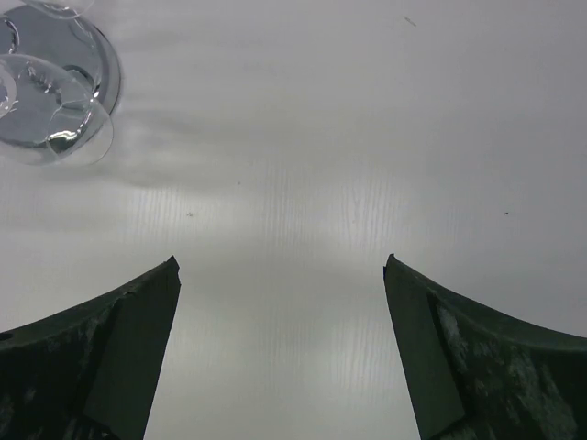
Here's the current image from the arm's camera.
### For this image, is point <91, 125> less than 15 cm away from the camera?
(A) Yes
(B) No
B

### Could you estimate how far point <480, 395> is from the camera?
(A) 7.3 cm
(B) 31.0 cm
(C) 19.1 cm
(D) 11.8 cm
A

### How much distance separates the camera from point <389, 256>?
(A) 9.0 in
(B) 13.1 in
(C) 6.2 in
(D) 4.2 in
B

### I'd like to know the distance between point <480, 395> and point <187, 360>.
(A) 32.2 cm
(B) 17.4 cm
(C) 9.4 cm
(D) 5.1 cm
A

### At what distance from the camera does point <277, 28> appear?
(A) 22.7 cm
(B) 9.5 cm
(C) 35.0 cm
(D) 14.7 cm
C

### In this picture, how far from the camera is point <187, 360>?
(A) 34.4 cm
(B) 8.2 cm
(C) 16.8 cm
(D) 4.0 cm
A

